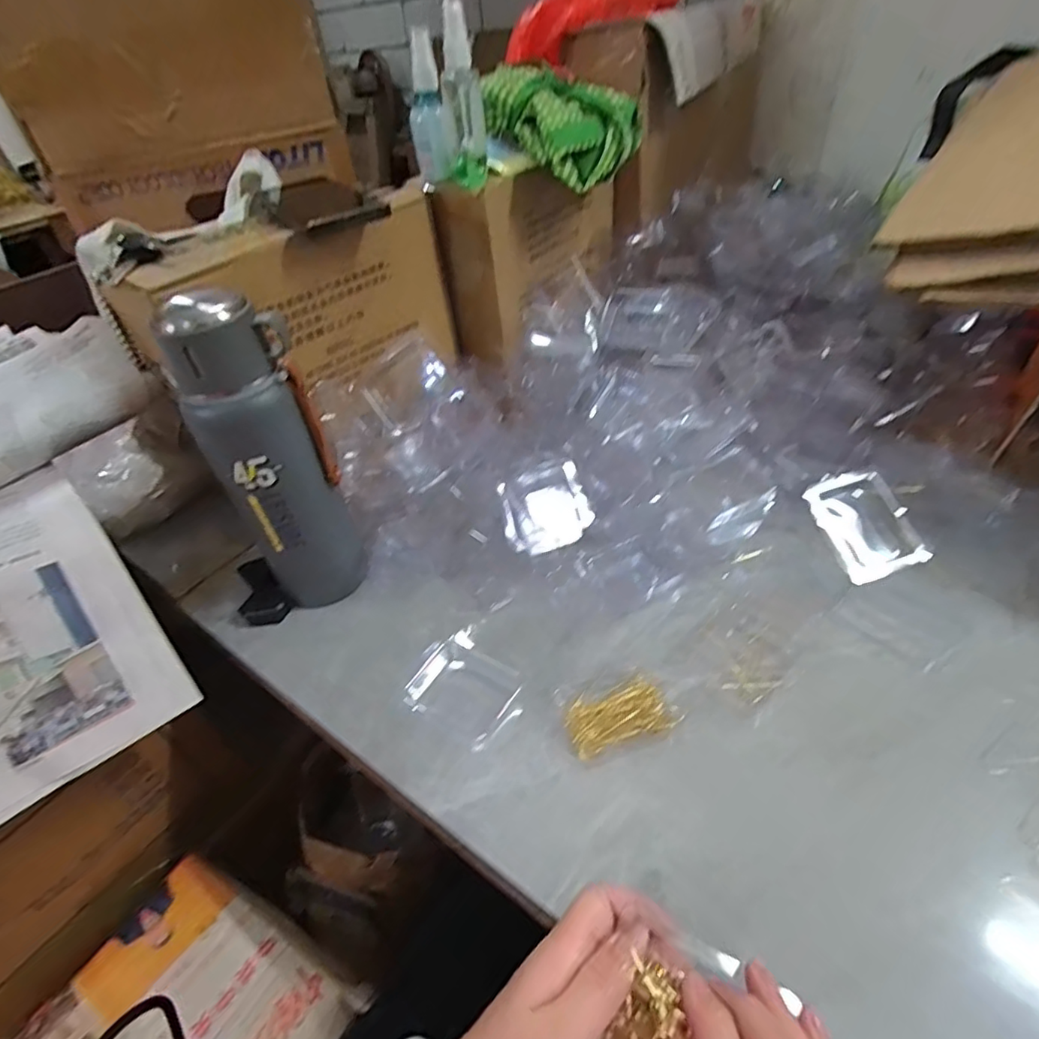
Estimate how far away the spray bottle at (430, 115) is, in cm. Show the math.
Endpoints: (411, 27), (444, 181)
Physical size ≈ 15.3 cm
Size in pixels = √((444 − 411)² + (181 − 27)²) = 157 px
Focal length ≈ 570 px
Distance = focal length × physical size ÷ size in pixels = 570 × 15.3 ÷ 157 = 55.5 cm
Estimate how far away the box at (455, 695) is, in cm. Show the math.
Endpoints: (428, 649), (506, 724)
Physical size ≈ 8.5 cm
Size in pixels = √((506 − 428)² + (724 − 649)²) = 108 px
Distance = focal length × physical size ÷ size in pixels = 570 × 8.5 ÷ 108 = 44.9 cm
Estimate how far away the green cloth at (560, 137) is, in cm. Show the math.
Endpoints: (484, 74), (622, 166)
Physical size ≈ 17.7 cm
Size in pixels = √((622 − 484)² + (166 − 74)²) = 166 px
Distance = focal length × physical size ÷ size in pixels = 570 × 17.7 ÷ 166 = 60.8 cm
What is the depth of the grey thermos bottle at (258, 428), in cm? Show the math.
Endpoints: (204, 288), (319, 608)
Physical size ≈ 28.0 cm
Size in pixels = √((319 − 204)² + (608 − 288)²) = 340 px
Distance = focal length × physical size ÷ size in pixels = 570 × 28.0 ÷ 340 = 46.9 cm
